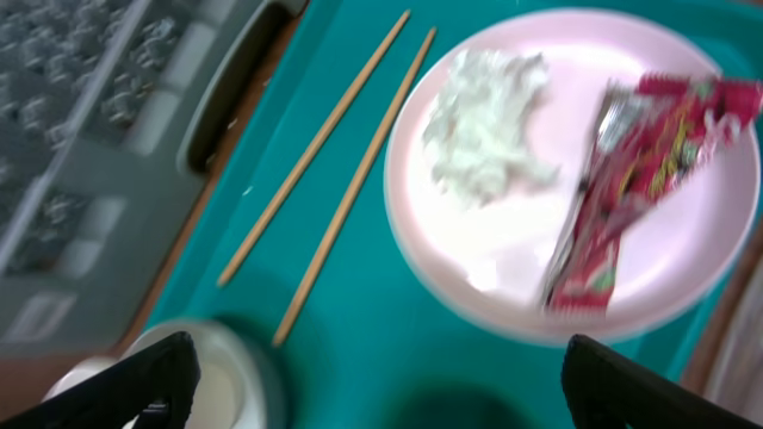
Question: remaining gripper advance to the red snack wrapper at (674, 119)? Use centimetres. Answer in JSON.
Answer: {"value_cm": 11.3}

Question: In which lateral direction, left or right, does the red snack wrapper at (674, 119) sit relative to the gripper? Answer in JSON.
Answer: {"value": "right"}

